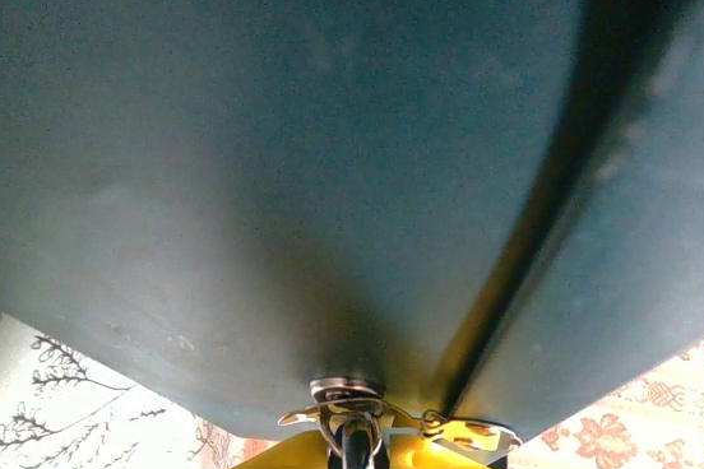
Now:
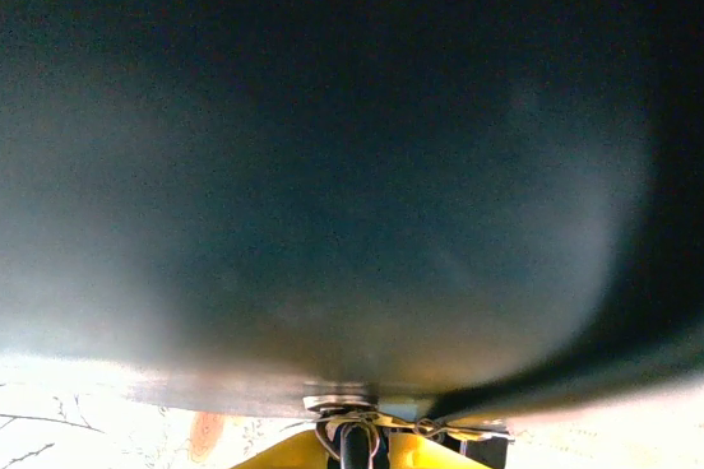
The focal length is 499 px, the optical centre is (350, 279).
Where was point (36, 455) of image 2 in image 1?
[154, 416]
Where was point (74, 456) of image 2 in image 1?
[174, 429]
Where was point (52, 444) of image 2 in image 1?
[164, 410]
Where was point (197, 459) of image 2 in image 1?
out of view
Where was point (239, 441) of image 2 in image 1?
out of view
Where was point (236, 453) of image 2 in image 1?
out of view
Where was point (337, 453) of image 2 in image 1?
on the gripper
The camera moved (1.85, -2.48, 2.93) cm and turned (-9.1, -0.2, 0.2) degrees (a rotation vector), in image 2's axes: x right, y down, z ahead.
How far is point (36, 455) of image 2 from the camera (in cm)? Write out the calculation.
In image 1: (154, 416)
Lens distortion: small
With the camera's turn undone = (154, 416) rotated by (9.1, 0.2, -0.2) degrees = (162, 334)
Parallax in x = 162 − 36 = 126 px
Pixels from centre = 162 − 350 = -188 px
Depth = (focal length × move right − pixels from centre × move ahead) / parallax = (499 × 1.85 − (-188) × 2.93) / 126 = (923.15 − (-550.84)) / 126 = 1473.99 / 126 = 11.7 cm
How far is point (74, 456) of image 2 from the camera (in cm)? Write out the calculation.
In image 1: (174, 429)
Lens distortion: small
With the camera's turn undone = (174, 429) rotated by (9.1, 0.2, -0.2) degrees = (182, 346)
Parallax in y = 346 − 456 = -110 px
Pixels from centre = 346 − 279 = 67 px
Depth = (focal length × move down − pixels from centre × move ahead) / parallax = (499 × (-2.48) − 67 × 2.93) / (-110) = (-1237.52 − 196.31) / (-110) = -1433.83 / (-110) = 13.0 cm
